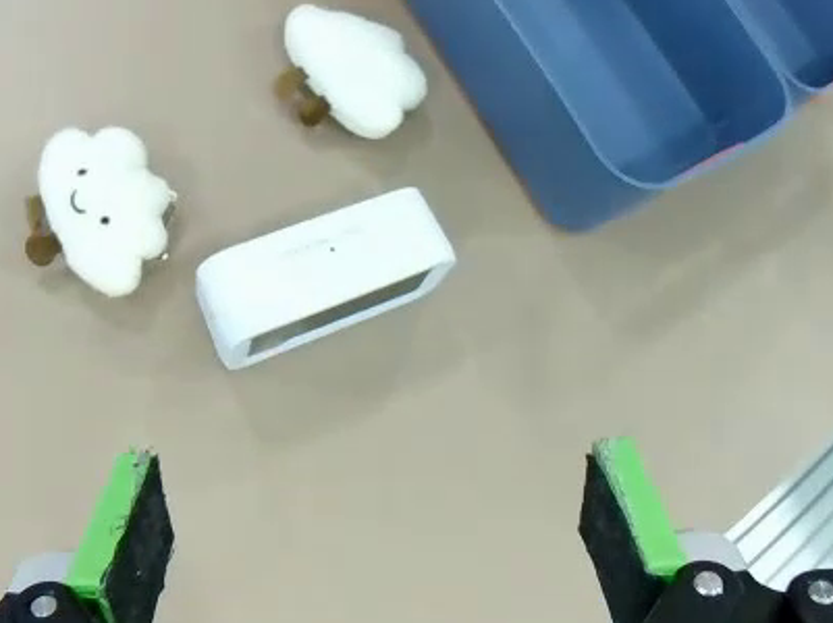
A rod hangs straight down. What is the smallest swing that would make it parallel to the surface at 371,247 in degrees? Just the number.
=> 88
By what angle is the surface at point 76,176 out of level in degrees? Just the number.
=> 6
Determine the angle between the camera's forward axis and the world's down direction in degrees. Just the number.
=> 22
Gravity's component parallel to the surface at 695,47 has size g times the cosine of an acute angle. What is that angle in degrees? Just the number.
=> 4
